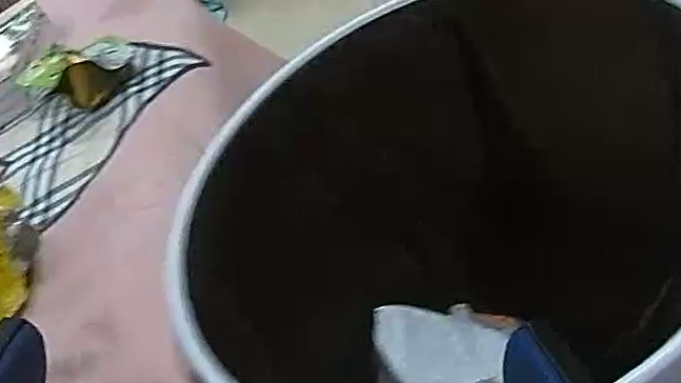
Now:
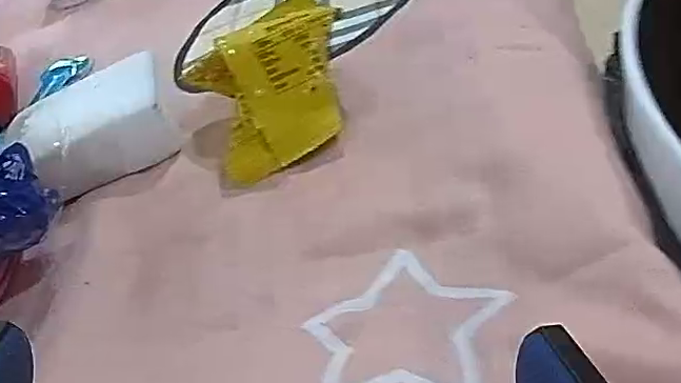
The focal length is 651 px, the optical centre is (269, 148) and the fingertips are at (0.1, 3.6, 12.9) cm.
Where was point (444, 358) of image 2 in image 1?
out of view
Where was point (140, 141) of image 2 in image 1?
out of view
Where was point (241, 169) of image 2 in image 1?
out of view
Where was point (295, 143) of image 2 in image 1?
out of view
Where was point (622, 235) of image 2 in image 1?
[166, 373]
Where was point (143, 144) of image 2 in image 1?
out of view
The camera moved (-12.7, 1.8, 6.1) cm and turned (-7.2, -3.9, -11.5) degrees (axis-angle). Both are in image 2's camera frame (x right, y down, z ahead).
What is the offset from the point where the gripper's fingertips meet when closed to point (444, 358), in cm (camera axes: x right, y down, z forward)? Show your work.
Same point in image 1: out of view, so can't triangulate
Depth by eye ≈ 16.0 cm
Right of the camera ≈ 4.6 cm
Down from the camera ≈ 5.5 cm
From the fingertips = (right, down, depth) - fingertips = (4.6, 5.5, 16.0) - (0.1, 3.6, 12.9) = (4.5, 1.9, 3.1) cm
Is that point where the fingertips would close? no
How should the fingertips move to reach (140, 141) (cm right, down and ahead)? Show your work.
Same point in image 1: out of view, so can't triangulate
Depth by eye ≈ 26.4 cm
Right of the camera = (x - centre x) × depth / focal length = (140 - 269) × 26.4 / 651 = -5.2 cm
Down from the camera = (y - centre y) × depth / focal length = (141 - 148) × 26.4 / 651 = -0.3 cm
From the fingertips = (right, down, depth) - fingertips = (-5.2, -0.3, 26.4) - (0.1, 3.6, 12.9) = (-5.3, -3.9, 13.5) cm
Is that point where the fingertips would close? no
